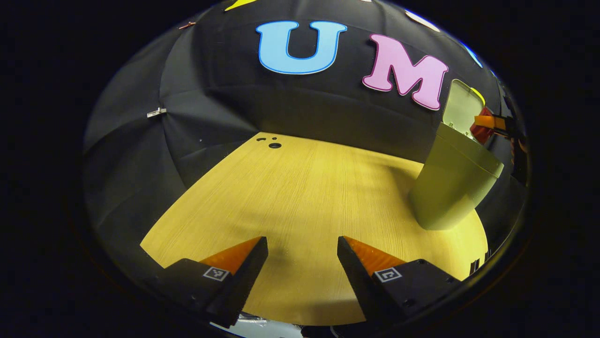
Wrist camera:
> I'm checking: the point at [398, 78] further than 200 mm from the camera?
yes
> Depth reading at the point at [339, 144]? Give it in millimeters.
Its depth is about 685 mm.
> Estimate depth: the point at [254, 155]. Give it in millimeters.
About 537 mm from the camera.
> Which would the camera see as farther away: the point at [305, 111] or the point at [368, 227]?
The point at [305, 111] is the farther one.
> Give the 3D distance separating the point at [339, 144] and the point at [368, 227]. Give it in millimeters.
Estimated: 483 mm.
